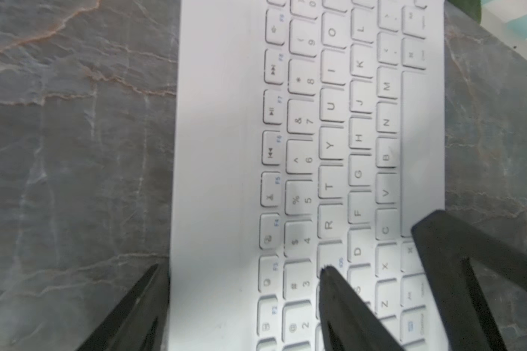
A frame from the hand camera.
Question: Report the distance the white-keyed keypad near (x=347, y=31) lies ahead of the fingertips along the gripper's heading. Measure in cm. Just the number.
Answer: 6.9

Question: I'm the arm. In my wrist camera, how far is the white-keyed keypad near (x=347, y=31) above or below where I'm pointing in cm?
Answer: up by 7.7

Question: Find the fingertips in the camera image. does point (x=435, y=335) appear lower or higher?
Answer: lower

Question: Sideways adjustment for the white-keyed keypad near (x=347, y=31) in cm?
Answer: right by 5.1

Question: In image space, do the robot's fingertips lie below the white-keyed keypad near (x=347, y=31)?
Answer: yes

